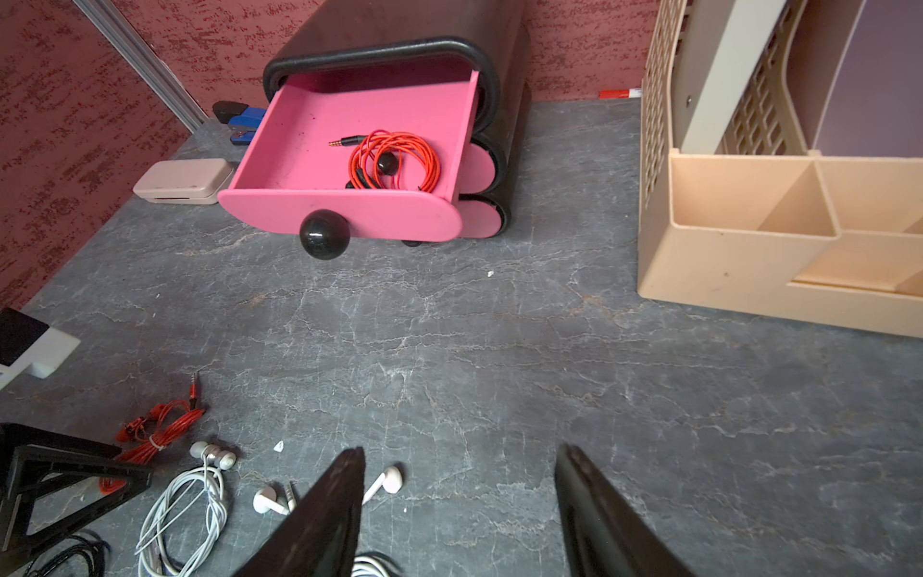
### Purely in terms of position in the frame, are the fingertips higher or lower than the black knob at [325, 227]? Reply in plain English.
In the frame, the fingertips appear lower than the black knob at [325, 227].

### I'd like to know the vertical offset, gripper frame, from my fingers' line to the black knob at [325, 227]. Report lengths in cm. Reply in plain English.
Roughly 3 centimeters up.

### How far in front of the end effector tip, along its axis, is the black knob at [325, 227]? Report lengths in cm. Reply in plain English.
Approximately 13 centimeters.

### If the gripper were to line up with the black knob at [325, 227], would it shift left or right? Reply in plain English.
Left for the black knob at [325, 227].

